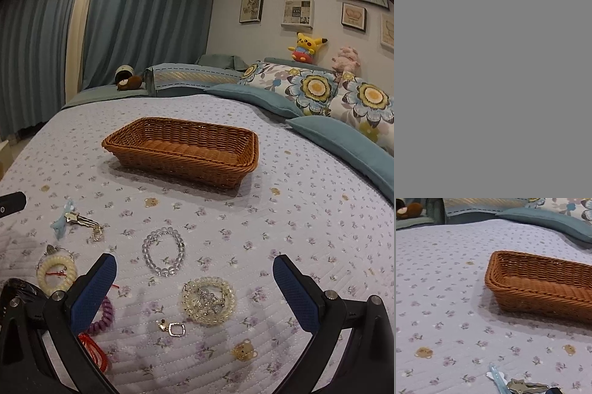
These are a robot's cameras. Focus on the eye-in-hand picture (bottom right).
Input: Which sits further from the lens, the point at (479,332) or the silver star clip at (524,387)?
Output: the point at (479,332)
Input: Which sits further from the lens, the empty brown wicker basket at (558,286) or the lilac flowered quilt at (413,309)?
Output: the empty brown wicker basket
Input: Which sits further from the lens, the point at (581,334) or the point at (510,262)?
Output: the point at (510,262)
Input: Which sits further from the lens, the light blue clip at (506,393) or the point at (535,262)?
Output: the point at (535,262)
